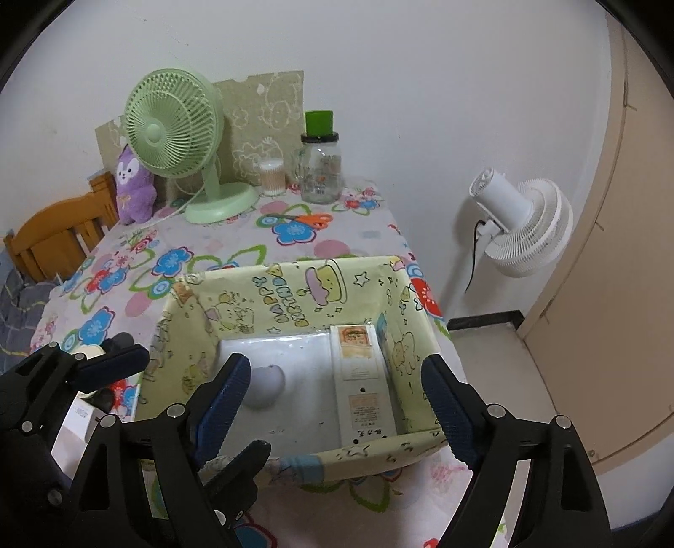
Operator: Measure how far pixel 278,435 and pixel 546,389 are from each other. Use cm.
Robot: Looks like 132.2 centimetres.
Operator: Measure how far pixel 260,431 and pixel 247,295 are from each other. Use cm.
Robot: Looks like 11.9 centimetres.
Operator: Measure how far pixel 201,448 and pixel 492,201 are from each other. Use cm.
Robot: Looks like 63.7 centimetres.
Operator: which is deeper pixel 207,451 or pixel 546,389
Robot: Looks like pixel 546,389.
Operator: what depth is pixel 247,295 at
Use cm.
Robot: About 21.7 centimetres from the camera.
